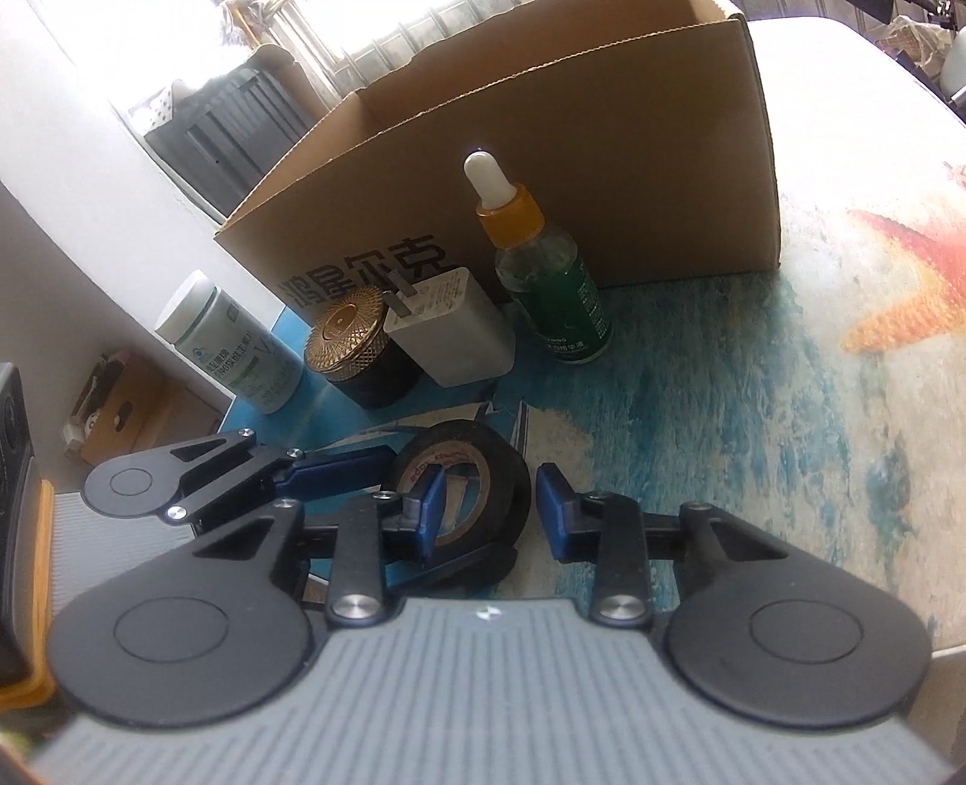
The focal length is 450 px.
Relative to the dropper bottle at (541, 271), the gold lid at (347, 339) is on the left in the image.
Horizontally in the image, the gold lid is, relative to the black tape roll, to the left.
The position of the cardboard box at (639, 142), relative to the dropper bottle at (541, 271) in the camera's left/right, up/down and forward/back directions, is 34 mm right, 45 mm up and 20 mm back.
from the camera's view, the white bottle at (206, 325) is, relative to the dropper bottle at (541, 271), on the left.
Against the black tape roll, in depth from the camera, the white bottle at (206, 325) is farther.
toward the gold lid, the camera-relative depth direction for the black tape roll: farther
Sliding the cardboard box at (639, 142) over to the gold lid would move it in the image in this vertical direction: down.
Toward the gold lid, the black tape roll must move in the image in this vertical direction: up.
